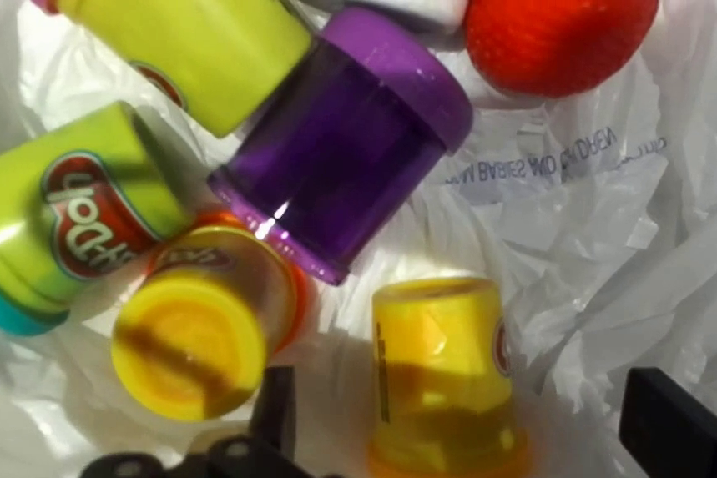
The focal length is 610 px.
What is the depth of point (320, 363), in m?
0.20
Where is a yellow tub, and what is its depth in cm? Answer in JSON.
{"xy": [441, 375], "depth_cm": 17.1}
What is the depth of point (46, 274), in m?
0.15
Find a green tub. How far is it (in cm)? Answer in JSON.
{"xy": [8, 224], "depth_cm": 14.5}
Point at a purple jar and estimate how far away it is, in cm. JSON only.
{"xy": [344, 150], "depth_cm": 14.0}
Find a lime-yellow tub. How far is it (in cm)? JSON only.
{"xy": [217, 58], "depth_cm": 13.6}
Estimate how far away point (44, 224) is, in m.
0.15
